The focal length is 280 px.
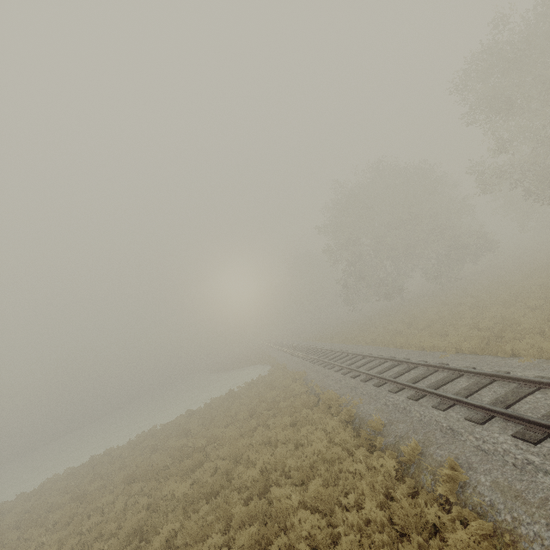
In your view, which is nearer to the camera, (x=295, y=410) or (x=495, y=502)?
(x=495, y=502)

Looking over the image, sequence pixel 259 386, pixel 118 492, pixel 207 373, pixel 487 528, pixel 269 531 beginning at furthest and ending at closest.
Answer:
1. pixel 207 373
2. pixel 259 386
3. pixel 118 492
4. pixel 269 531
5. pixel 487 528

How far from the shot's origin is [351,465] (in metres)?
7.38

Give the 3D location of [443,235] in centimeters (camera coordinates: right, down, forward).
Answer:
(1809, -430, 2961)

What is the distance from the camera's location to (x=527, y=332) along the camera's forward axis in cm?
1123

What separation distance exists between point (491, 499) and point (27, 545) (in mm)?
17162

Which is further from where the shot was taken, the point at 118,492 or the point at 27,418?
the point at 27,418

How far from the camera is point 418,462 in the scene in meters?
6.57

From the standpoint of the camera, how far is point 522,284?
19422 millimetres

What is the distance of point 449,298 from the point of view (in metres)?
24.9

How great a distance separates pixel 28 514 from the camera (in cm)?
1486

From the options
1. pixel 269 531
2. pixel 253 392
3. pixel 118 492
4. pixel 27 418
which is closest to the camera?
pixel 269 531

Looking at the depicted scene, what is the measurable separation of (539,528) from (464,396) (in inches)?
159

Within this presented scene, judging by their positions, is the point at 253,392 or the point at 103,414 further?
the point at 103,414

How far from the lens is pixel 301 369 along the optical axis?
2133 centimetres

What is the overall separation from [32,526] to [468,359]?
2033 cm

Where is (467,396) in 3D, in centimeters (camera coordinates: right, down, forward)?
(546, 346, 782)

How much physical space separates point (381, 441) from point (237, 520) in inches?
175
